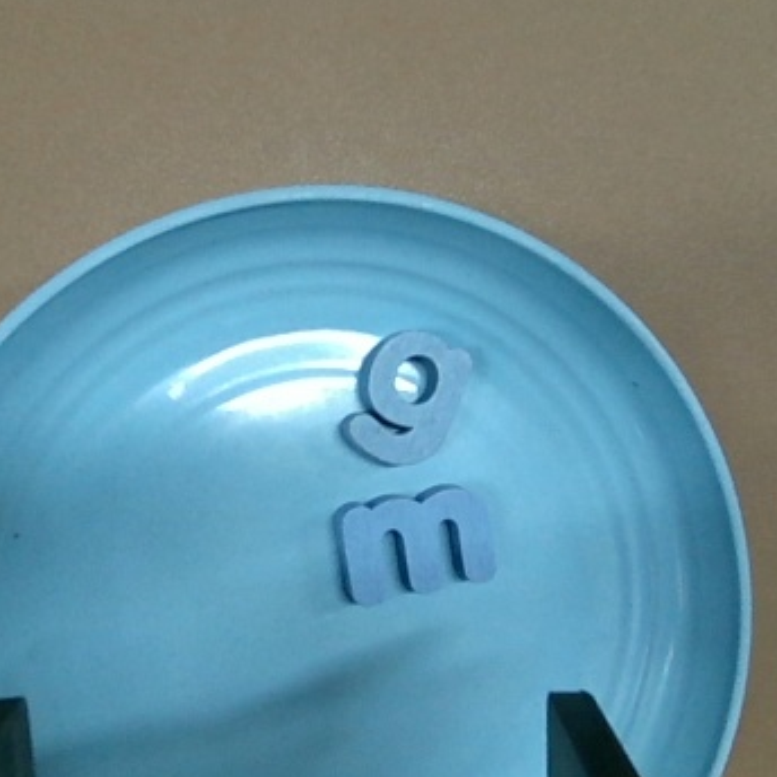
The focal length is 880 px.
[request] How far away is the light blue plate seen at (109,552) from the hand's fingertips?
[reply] 0.060 meters
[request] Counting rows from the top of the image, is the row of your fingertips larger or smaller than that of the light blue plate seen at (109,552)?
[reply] larger
